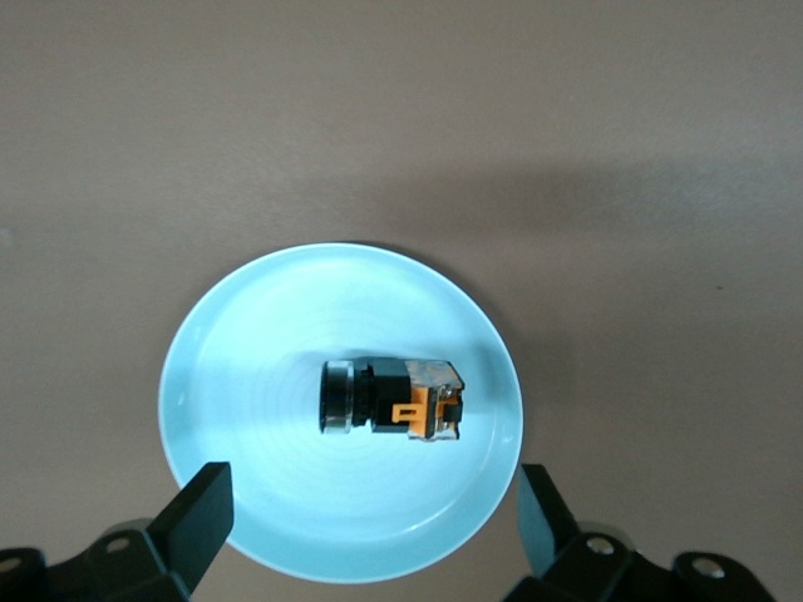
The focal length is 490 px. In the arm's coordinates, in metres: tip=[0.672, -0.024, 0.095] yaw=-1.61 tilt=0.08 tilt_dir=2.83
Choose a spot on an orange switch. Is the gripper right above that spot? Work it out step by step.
Orange switch: pixel (404, 401)
Where the gripper would land: (385, 421)
Error right in the picture ≈ 0.009 m
Error up in the picture ≈ 0.009 m
Picture right, in the arm's axes = (cos(yaw), sin(yaw)) = (cos(-1.61), sin(-1.61)) = (-0.039, -0.999)
Picture up, in the arm's axes = (-sin(yaw), cos(yaw)) = (0.999, -0.039)
Move = error right * picture right + error up * picture up = 0.009 * (-0.039, -0.999) + 0.009 * (0.999, -0.039) = (0.009, -0.009) m
Goal = tip + move = (0.672, -0.024) + (0.009, -0.009) = (0.681, -0.033) m
Distance to move = sqrt(0.009^2 + (-0.009)^2) = 0.013 m
Lined up (within 0.02 m)? 0.013 < 0.02, so yes
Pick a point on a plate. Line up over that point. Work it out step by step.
Plate: pixel (264, 351)
Where the gripper would land: (385, 421)
Error right in the picture ≈ -0.065 m
Error up in the picture ≈ 0.024 m
Picture right, in the arm's axes = (cos(yaw), sin(yaw)) = (cos(-1.61), sin(-1.61)) = (-0.039, -0.999)
Picture up, in the arm's axes = (-sin(yaw), cos(yaw)) = (0.999, -0.039)
Move = error right * picture right + error up * picture up = -0.065 * (-0.039, -0.999) + 0.024 * (0.999, -0.039) = (0.027, 0.064) m
Goal = tip + move = (0.672, -0.024) + (0.027, 0.064) = (0.699, 0.040) m
Distance to move = sqrt(0.027^2 + 0.064^2) = 0.069 m
Lined up before the move (within 0.02 m)? 0.069 >= 0.02, so no
